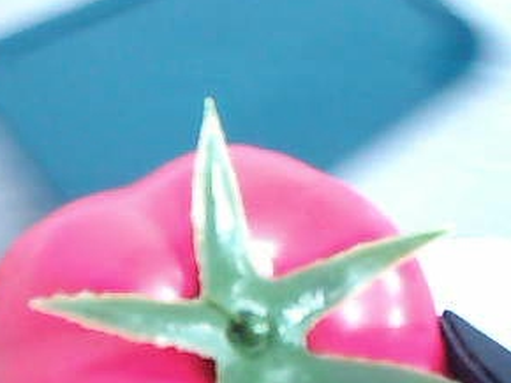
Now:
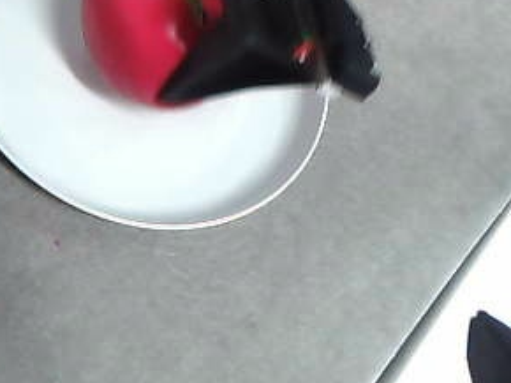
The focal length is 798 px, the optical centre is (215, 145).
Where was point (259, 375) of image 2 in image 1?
out of view
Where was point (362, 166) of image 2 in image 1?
out of view
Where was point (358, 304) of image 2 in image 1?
out of view
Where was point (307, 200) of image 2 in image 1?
out of view
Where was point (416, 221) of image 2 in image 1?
out of view
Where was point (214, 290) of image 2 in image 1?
out of view
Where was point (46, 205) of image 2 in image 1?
out of view
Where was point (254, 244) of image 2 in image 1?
out of view
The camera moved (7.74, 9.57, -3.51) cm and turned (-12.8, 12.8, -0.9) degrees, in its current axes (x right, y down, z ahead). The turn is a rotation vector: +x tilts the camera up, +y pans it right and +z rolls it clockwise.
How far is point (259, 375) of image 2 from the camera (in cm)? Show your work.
Same point in image 1: out of view, so can't triangulate
Depth ≈ 35.7 cm
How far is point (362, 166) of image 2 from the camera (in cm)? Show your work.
Same point in image 1: out of view, so can't triangulate
Depth ≈ 42.1 cm
